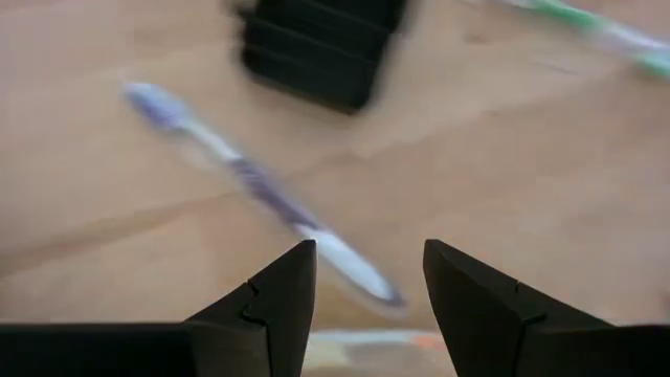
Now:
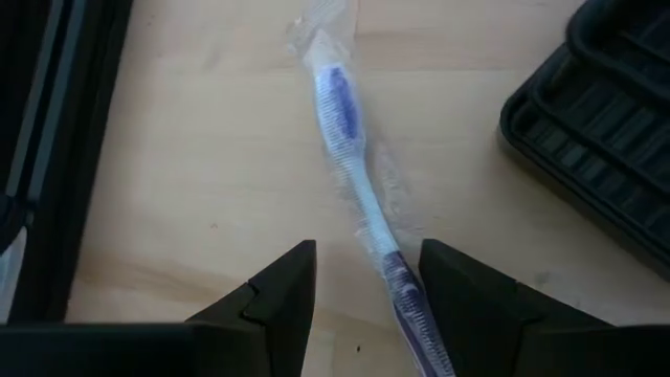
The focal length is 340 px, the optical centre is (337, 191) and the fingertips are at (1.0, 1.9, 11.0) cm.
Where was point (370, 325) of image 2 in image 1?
[213, 199]
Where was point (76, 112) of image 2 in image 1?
out of view
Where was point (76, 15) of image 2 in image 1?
out of view
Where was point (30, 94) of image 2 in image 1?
out of view
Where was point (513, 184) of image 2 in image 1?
[264, 96]
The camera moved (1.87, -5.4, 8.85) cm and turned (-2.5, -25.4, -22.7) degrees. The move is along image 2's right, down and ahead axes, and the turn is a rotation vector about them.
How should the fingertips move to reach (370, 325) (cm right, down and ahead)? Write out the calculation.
Same point in image 1: (213, 199)
Lens distortion: small
Corrected for the turn = (213, 199) rotated by (2.5, 25.4, 22.7) degrees = (374, 167)
Shift in y = 167 - 325 = -158 px
Pixels from centre = 167 - 191 = -24 px
Depth = (focal length * move down - pixels from centre * move ahead) / shift = (340 * (-5.4) - (-24) * 8.85) / (-158) = (-1836 - (-212.4)) / (-158) = -1623.6 / (-158) = 10.3 cm
Right of the camera = (x - centre x) * depth / focal length = (370 - 337) * 10.3 / 340 = 1.0 cm
Down from the camera = (y - centre y) * depth / focal length = (325 - 191) * 10.3 / 340 = 4.1 cm
From the fingertips = (right, down, depth) - fingertips = (1.0, 4.1, 10.3) - (1.0, 1.9, 11.0) = (0.0, 2.2, -0.7) cm
If I closed now, would that point be between the fingertips? no
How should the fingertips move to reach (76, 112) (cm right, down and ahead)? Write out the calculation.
Same point in image 1: out of view, so can't triangulate
Estimated depth: about 13.4 cm
Right of the camera = (x - centre x) * depth / focal length = (76 - 337) * 13.4 / 340 = -10.3 cm
Down from the camera = (y - centre y) * depth / focal length = (112 - 191) * 13.4 / 340 = -3.1 cm
From the fingertips = (right, down, depth) - fingertips = (-10.3, -3.1, 13.4) - (1.0, 1.9, 11.0) = (-11.3, -5.0, 2.4) cm
If I closed now, would that point be between the fingertips? no
